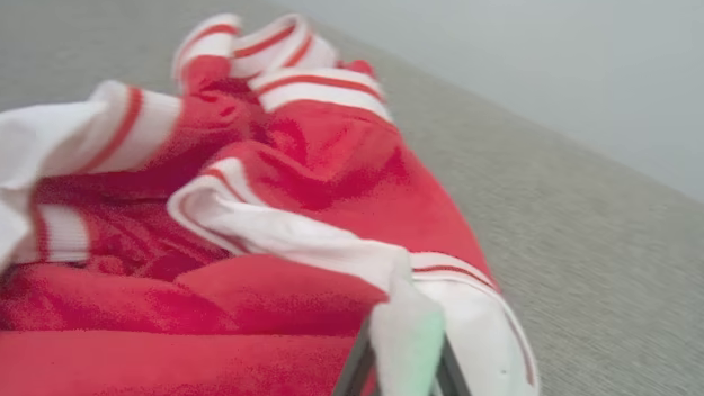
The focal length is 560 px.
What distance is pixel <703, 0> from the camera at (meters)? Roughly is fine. 0.40 meters.
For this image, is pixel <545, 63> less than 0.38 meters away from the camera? No.
